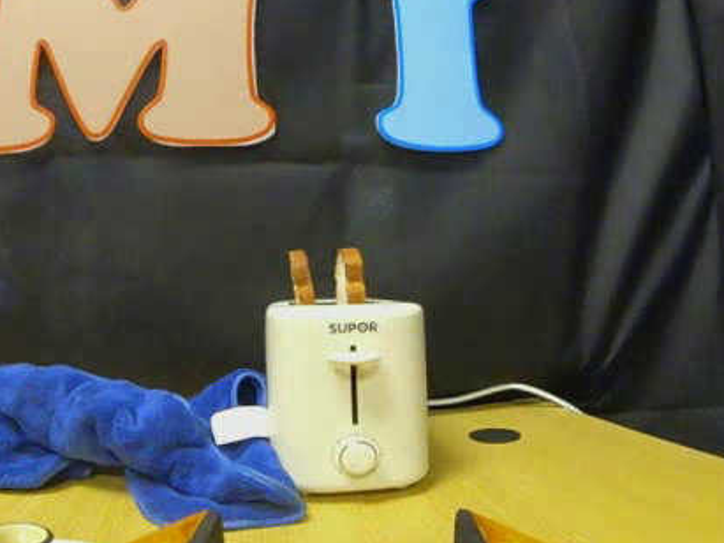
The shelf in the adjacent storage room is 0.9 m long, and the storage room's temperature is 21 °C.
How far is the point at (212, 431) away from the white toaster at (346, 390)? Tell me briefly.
Straight line: 129 millimeters.

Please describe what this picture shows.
A white toaster holding two slices of bread stands on a wooden table beside a crumpled blue cloth, in front of a black curtain with large colored letters, with the tips of a gripper at the bottom edge.

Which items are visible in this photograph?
A toaster, two slices of bread, a blue cloth, a white cord, a wooden table, a dark backdrop and large cut-out letters are visible.

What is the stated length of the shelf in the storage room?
0.9 m

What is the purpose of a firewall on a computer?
A firewall monitors network traffic and blocks connections that are not permitted.

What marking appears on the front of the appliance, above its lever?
The word "SUPOR" is printed there in dark capital letters.

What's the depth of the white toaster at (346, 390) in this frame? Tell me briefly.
It's roughly 433 millimeters from the lens.

